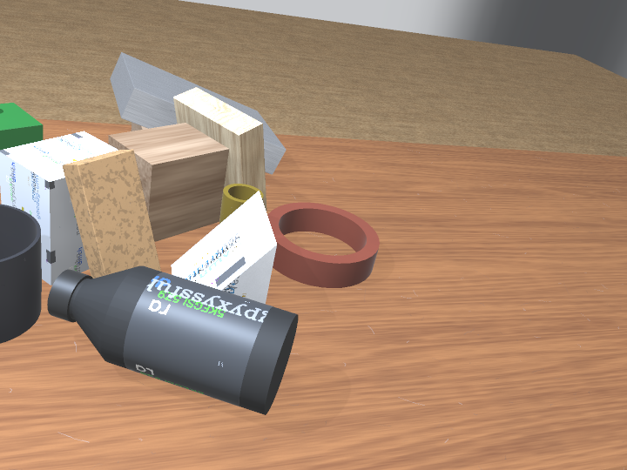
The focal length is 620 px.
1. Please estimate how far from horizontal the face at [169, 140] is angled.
Around 0 degrees.
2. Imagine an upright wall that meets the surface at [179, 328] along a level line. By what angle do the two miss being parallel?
Around 44 degrees.
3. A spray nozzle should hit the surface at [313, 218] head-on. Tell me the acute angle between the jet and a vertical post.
Around 90 degrees.
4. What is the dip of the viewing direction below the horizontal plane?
Around 30 degrees.
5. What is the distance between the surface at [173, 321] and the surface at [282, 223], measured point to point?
Around 21.2 centimetres.
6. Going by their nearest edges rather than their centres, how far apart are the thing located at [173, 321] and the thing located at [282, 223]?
Around 10.1 centimetres.
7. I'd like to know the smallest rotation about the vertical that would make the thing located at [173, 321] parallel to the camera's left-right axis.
Around 14 degrees.
